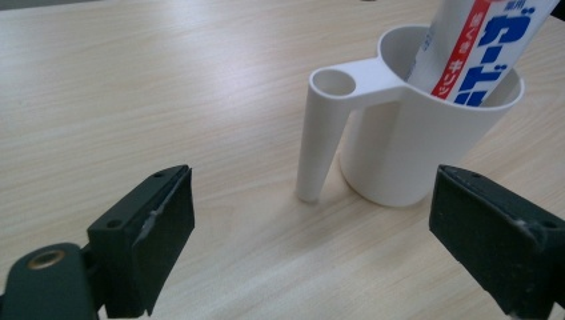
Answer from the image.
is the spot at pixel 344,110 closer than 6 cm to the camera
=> no
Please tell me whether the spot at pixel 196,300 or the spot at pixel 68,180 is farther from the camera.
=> the spot at pixel 68,180
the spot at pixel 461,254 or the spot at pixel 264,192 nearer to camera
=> the spot at pixel 461,254
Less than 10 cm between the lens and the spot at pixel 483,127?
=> no
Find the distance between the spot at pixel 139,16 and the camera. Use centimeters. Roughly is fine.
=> 34 cm
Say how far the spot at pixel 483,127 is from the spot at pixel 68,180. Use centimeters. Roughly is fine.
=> 26 cm
